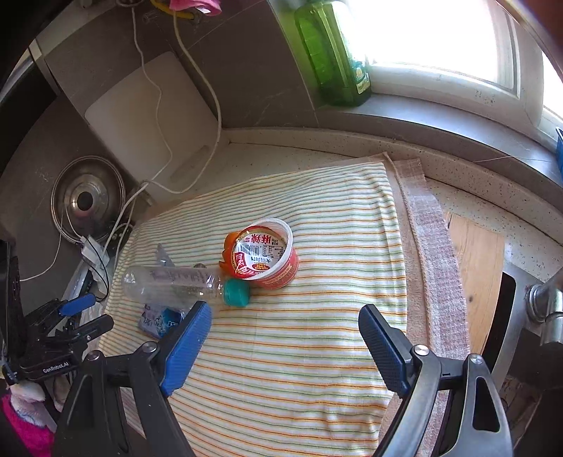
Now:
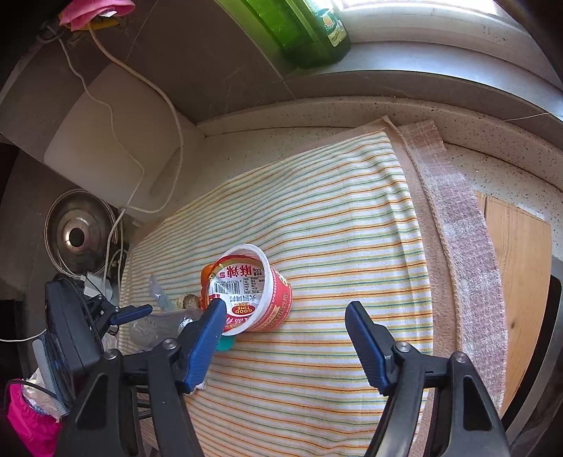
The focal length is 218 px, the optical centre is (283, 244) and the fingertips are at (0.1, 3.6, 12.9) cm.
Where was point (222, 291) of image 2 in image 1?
[246, 252]
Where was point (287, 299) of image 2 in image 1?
[296, 262]
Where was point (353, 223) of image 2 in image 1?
[352, 217]
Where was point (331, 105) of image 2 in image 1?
[346, 138]
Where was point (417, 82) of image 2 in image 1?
[413, 130]
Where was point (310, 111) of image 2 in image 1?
[329, 140]
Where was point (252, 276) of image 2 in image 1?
[270, 245]
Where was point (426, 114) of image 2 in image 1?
[415, 154]
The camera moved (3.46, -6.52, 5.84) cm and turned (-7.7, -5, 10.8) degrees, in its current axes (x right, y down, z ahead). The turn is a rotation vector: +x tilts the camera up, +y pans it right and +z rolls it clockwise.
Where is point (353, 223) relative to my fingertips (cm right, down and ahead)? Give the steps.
Same point in image 1: (352, 217)
Lens distortion: small
With the camera's turn undone = (352, 217) rotated by (7.7, 5, -10.8) degrees = (366, 170)
Shift in y = 170 − 223 = -53 px
Pixels from centre = 170 − 244 = -74 px
Depth = (focal length × move down − pixels from centre × move ahead) ÷ shift = (218 × (-6.52) − (-74) × 5.84) ÷ (-53) = (-1421.36 − (-432.16)) ÷ (-53) = -989.2 ÷ (-53) = 18.7 cm
Right of the camera ≈ 6.3 cm
Down from the camera ≈ -1.9 cm
From the fingertips = (right, down, depth) − fingertips = (6.3, -1.9, 18.7) − (0.1, 3.6, 12.9) = (6.2, -5.5, 5.8) cm
Between the fingers? no
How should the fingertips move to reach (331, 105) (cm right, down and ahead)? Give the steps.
Same point in image 1: (346, 138)
Lens distortion: too large to triangulate
Estimated depth ≈ 23.8 cm
Right of the camera ≈ 6.3 cm
Down from the camera ≈ -18.2 cm
From the fingertips = (right, down, depth) − fingertips = (6.3, -18.2, 23.8) − (0.1, 3.6, 12.9) = (6.2, -21.8, 10.9) cm
Between the fingers? no
